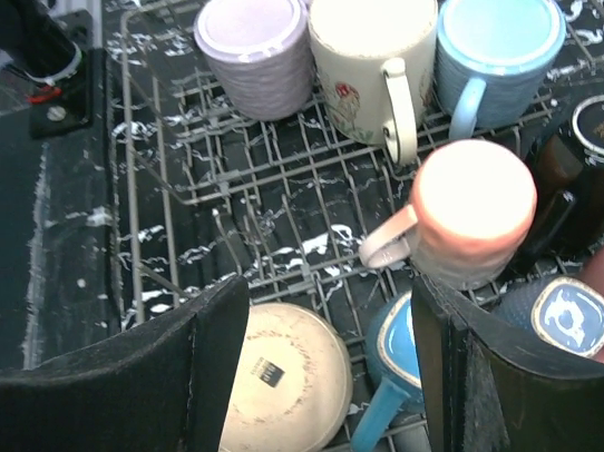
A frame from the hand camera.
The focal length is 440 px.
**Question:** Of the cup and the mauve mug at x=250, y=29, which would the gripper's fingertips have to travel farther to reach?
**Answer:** the mauve mug

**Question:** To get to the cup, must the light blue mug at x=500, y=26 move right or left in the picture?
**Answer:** left

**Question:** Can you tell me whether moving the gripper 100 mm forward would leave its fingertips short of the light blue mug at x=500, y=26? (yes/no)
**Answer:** yes

